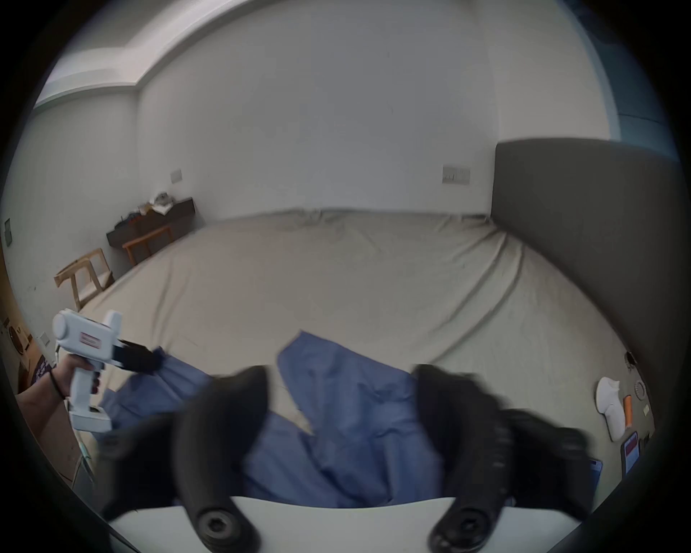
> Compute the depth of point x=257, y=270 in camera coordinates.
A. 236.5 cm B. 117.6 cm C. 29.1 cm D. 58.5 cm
D
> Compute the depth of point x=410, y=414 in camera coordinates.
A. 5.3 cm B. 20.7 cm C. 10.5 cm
B
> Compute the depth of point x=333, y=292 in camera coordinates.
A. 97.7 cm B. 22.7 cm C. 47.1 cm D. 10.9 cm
C
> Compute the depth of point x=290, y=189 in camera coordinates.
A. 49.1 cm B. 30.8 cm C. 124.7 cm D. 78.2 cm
C
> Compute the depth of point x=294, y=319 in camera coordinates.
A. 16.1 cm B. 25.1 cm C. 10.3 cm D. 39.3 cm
D
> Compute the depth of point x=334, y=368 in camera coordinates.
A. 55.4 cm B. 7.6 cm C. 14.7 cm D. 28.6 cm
D
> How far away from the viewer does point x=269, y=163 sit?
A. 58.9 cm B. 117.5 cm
B
